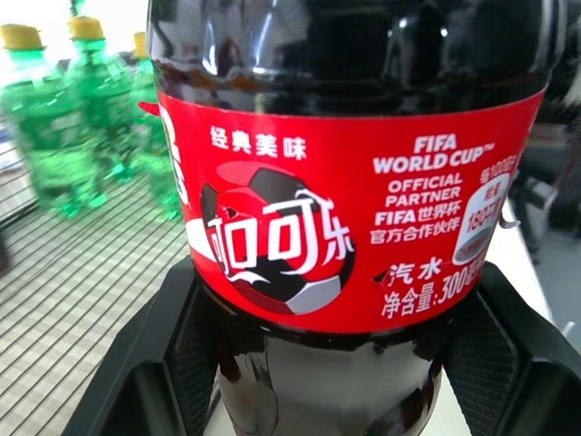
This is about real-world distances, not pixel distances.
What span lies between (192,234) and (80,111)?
306 millimetres

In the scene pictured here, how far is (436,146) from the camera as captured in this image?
0.159ft

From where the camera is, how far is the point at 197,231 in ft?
0.200

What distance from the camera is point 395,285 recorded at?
0.182 feet

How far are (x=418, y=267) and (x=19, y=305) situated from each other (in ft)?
1.011

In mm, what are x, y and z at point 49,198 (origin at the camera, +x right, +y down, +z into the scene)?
(-222, -20, 331)

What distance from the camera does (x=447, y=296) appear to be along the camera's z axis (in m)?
0.061

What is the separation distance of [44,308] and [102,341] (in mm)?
60

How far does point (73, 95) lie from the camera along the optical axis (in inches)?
11.66

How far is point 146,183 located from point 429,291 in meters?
0.389

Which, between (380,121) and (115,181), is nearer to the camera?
(380,121)

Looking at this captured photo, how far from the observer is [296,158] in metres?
0.050

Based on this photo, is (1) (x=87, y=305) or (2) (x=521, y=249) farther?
(2) (x=521, y=249)

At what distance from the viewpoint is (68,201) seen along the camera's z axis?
33.9 centimetres

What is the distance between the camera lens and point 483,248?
0.061 meters

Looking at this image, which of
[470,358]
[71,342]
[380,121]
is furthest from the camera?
[71,342]

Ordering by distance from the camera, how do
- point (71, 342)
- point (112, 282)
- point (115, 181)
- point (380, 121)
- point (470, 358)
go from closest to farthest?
point (380, 121)
point (470, 358)
point (71, 342)
point (112, 282)
point (115, 181)

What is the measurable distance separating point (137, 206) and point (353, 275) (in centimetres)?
35.3

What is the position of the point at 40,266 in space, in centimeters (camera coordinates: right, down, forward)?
(-20.6, 3.9, 29.5)

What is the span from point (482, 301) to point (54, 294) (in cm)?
30.1

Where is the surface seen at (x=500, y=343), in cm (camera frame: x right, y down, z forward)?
(3.7, 2.2, 6.2)

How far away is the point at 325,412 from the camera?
68 mm
